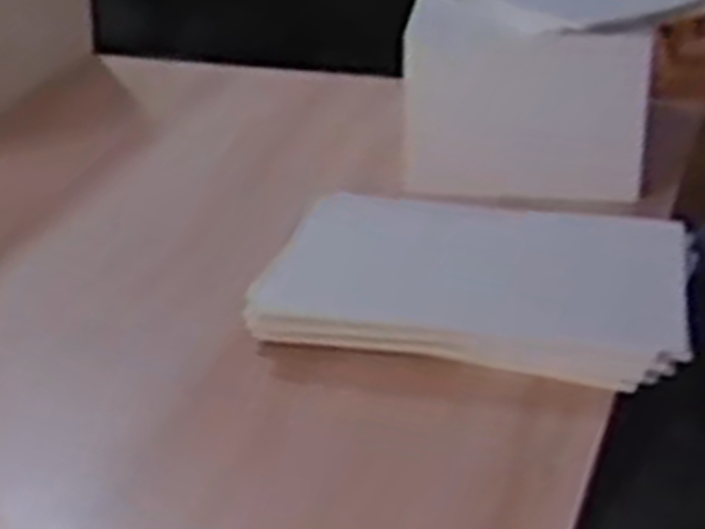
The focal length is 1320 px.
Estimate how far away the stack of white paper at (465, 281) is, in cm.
120.8
